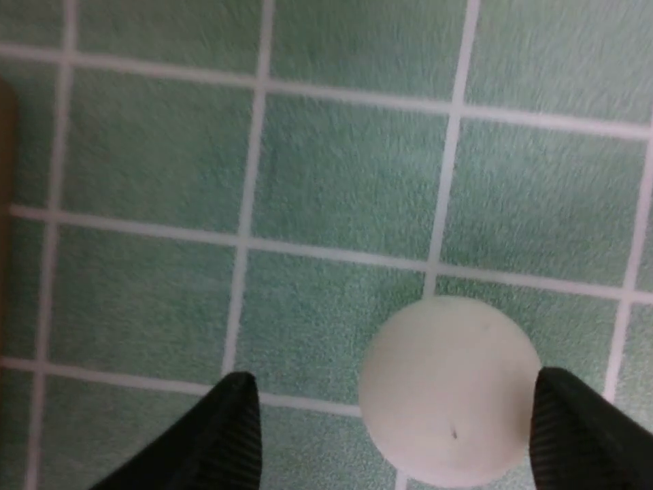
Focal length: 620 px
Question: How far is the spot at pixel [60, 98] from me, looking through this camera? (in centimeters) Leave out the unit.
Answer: 16.4

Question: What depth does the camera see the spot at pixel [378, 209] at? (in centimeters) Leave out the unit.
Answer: 15.6

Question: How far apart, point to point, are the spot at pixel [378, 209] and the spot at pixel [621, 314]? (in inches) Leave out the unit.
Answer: 2.6

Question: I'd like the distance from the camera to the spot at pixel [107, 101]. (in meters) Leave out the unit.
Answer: 0.163

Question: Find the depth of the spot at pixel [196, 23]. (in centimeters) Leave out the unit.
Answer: 15.9

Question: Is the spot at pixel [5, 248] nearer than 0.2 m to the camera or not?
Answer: yes

